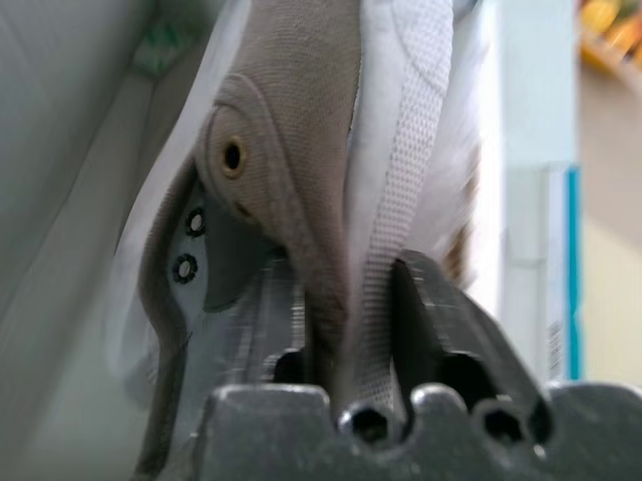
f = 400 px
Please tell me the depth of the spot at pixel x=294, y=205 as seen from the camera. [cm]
7.6
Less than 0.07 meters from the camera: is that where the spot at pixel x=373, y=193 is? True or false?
false
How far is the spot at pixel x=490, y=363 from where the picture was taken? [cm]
6.1
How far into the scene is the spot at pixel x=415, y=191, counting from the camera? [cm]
9.0
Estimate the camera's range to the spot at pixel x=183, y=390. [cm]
10.2
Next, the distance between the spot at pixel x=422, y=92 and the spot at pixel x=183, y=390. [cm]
9.5
